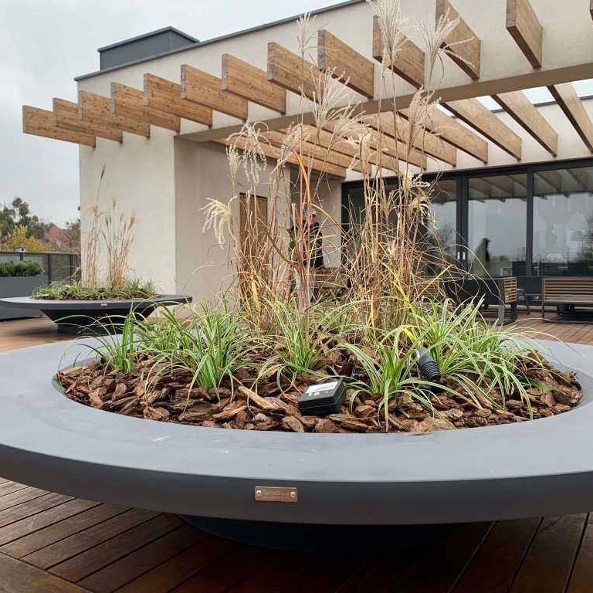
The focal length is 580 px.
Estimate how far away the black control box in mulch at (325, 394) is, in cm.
140.2
